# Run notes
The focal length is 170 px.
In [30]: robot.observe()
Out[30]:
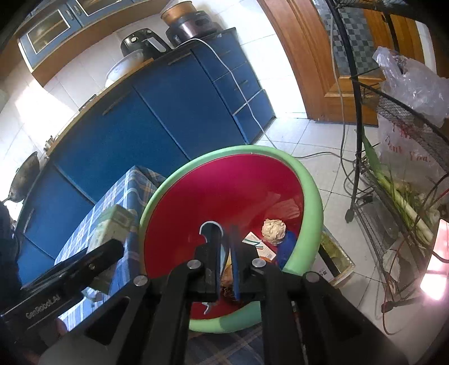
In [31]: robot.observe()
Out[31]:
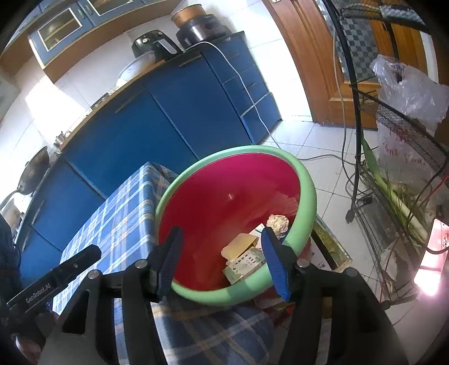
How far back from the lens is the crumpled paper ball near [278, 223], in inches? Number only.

14.4

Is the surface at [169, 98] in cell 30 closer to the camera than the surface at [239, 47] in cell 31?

yes

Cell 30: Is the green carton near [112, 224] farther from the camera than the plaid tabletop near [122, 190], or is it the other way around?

plaid tabletop

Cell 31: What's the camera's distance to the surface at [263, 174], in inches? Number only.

11.7

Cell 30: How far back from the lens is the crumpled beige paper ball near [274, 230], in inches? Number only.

13.3

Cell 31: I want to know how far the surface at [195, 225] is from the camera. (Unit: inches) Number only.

13.3

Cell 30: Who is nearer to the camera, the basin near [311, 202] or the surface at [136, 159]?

basin near [311, 202]

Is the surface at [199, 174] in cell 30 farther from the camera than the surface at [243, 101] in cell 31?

no

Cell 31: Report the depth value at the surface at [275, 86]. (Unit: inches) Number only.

41.4

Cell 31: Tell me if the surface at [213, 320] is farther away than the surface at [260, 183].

no

